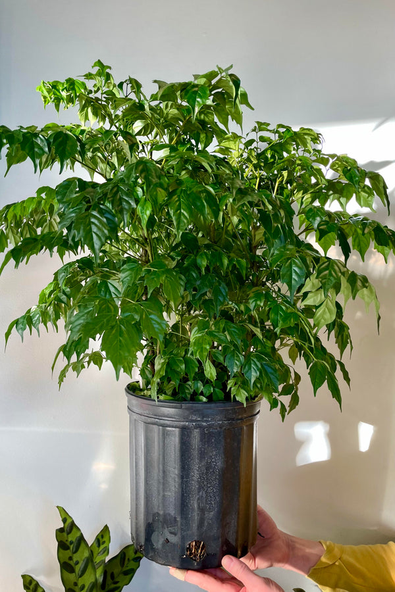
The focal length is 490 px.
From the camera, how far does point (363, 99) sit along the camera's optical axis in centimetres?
142

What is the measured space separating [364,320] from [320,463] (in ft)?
1.44

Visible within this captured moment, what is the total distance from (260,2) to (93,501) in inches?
60.1

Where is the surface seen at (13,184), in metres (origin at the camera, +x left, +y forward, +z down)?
(0.52, 1.40, -0.32)

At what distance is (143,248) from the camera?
934 millimetres

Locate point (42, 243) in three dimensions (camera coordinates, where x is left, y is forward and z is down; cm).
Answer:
(25, 80, -9)

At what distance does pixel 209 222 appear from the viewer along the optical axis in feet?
2.85

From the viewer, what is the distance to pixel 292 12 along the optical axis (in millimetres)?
1418

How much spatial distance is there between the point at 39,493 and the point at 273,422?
71 cm

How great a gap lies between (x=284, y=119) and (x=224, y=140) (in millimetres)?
455

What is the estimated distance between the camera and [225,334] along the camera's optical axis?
827 millimetres

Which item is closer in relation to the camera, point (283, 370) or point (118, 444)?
point (283, 370)

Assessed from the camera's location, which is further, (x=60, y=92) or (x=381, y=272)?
(x=381, y=272)

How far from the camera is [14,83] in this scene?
4.58 feet

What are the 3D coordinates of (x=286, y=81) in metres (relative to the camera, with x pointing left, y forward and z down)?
(-0.26, 1.42, -0.62)

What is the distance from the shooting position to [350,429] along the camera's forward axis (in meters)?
1.44

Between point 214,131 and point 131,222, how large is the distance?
8.7 inches

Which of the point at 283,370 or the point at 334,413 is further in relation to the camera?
the point at 334,413

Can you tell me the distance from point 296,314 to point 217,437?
0.91 feet

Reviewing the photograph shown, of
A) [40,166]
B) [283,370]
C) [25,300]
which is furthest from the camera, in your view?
[25,300]

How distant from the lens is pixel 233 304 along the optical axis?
86 cm

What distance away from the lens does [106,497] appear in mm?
1436

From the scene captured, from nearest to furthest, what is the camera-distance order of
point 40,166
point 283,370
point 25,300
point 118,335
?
point 118,335 < point 40,166 < point 283,370 < point 25,300
